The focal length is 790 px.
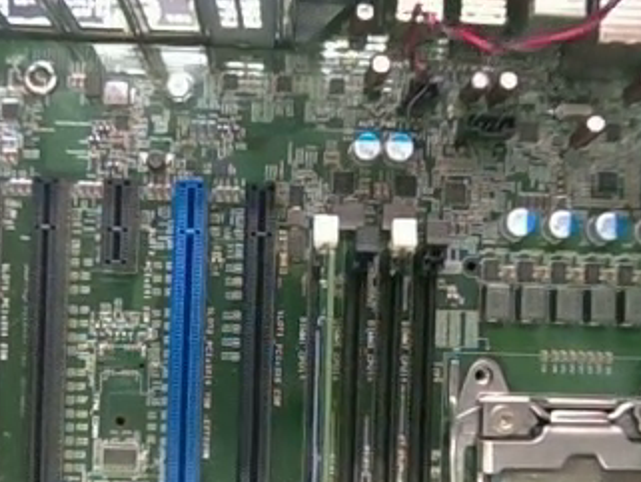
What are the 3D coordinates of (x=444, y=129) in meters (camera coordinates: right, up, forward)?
(0.037, 0.033, 0.246)

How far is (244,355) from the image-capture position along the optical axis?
0.759ft

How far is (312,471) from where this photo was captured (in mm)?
228

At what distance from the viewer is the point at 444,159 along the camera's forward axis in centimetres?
24.4

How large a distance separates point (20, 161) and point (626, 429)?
19.8cm

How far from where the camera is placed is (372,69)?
0.233 m

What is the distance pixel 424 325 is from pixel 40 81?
0.136 m

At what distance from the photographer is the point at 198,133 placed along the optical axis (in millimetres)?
241

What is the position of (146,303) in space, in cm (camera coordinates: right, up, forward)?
(-5.2, -1.9, 23.3)

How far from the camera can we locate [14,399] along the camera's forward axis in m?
0.226

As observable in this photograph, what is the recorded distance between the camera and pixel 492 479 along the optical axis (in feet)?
0.750

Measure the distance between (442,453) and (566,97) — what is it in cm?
11.5

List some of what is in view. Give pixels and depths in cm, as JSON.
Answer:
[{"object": "ram", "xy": [324, 449], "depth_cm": 22.8}]

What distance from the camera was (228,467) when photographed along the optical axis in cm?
22.8

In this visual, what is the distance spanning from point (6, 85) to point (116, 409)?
0.337 feet
